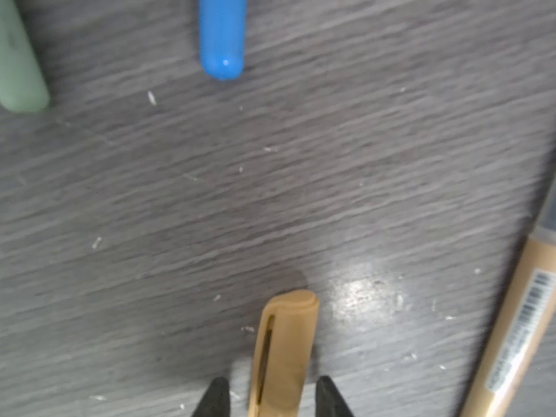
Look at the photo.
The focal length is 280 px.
Horizontally speaking, is the tan pen @ [519, 309] between the tan cap @ [281, 377] and the right edge of the image? -> yes
Suppose the tan pen @ [519, 309] were carried across to the other side of the gripper. Would the gripper then be to the right of it, as the camera sees it? -> yes
Would the pale green pen @ [4, 56] be on the left or right hand side of a person facing the camera head-on? -> right
Would choosing the tan cap @ [281, 377] be an error if the request was for whichever of the tan cap @ [281, 377] and the pale green pen @ [4, 56] is further left in the image? -> yes
